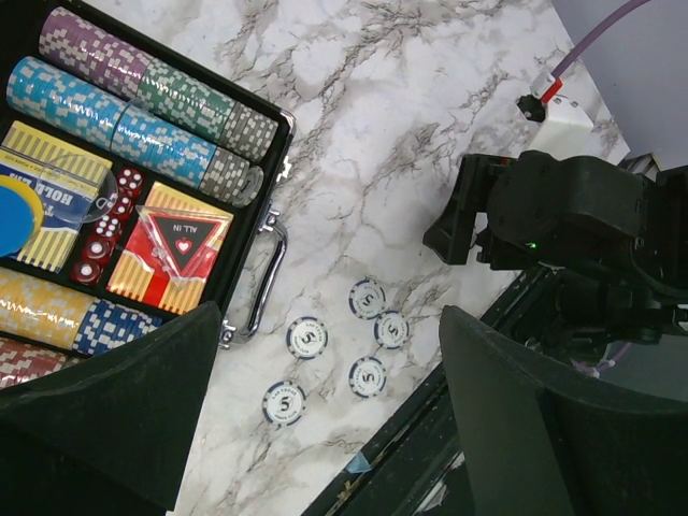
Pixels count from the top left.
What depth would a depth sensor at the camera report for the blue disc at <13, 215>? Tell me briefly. It's 11.0 inches away.
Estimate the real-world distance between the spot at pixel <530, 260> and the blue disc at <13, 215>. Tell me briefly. Roughly 16.3 inches.
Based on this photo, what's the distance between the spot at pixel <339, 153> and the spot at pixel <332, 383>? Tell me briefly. They're about 9.0 inches apart.
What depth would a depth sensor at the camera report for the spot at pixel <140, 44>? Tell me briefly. Around 12.7 inches.
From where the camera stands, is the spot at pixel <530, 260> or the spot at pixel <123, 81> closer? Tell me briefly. the spot at pixel <123, 81>
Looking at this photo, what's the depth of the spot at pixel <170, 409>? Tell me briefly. Depth: 4.2 inches.
